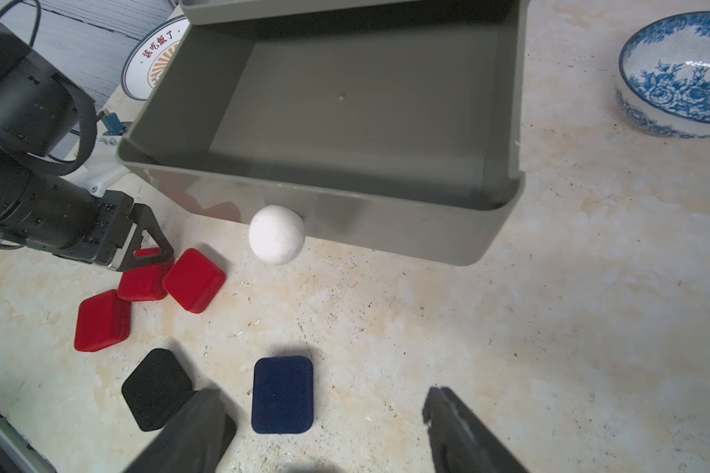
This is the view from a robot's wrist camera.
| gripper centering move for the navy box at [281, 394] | Left by 3.9cm; down by 15.7cm. |
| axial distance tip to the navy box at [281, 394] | 11.1cm. |
